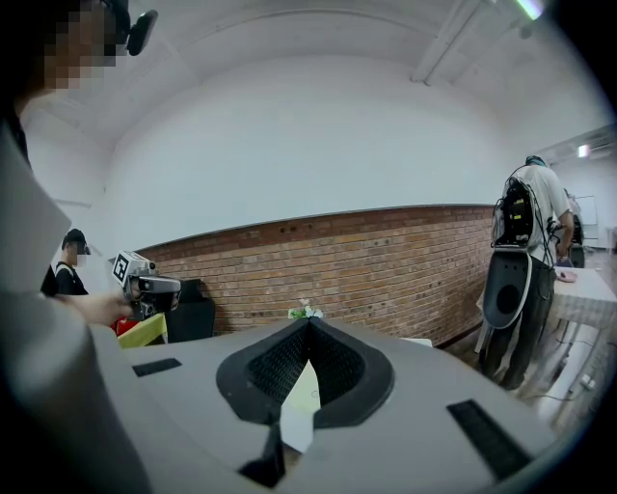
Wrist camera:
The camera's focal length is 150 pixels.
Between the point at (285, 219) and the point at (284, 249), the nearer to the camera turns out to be the point at (285, 219).
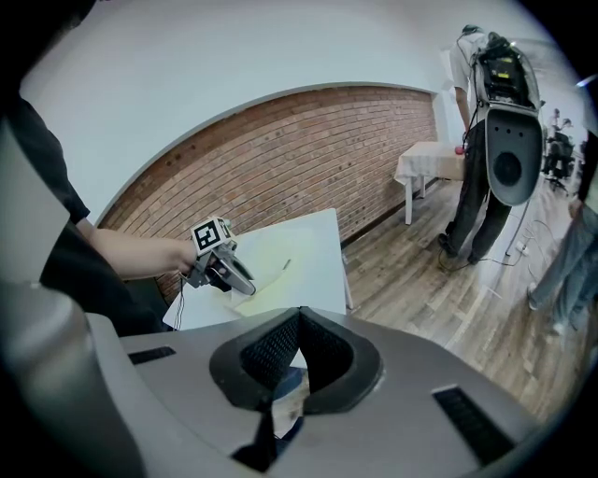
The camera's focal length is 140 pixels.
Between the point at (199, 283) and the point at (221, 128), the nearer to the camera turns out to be the point at (199, 283).
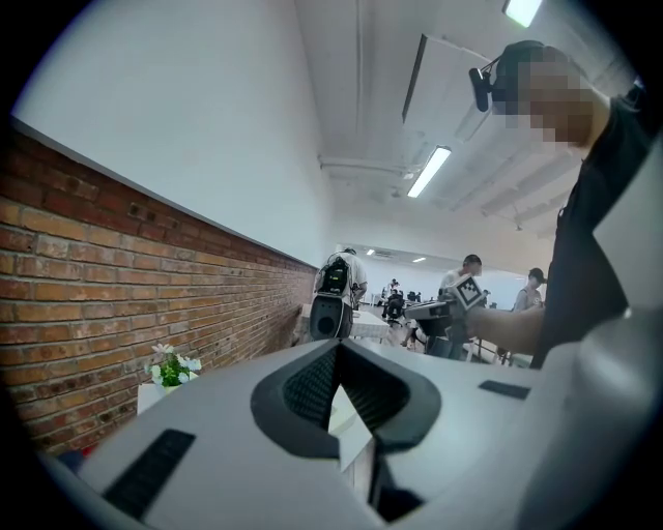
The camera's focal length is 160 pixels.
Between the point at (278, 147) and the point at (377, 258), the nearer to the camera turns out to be the point at (278, 147).
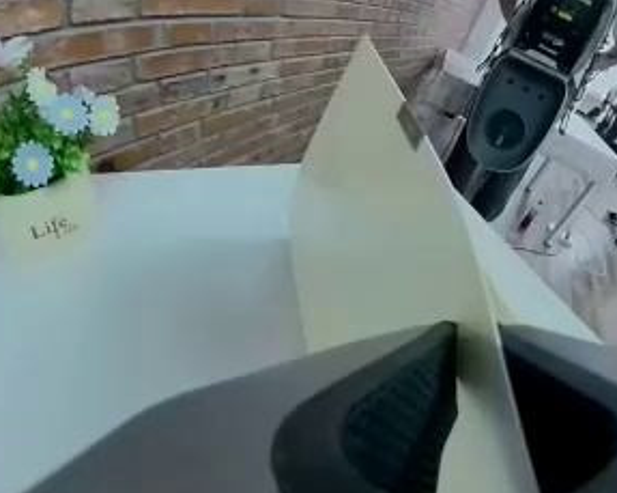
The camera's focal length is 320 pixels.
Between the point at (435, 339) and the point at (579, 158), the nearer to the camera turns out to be the point at (435, 339).
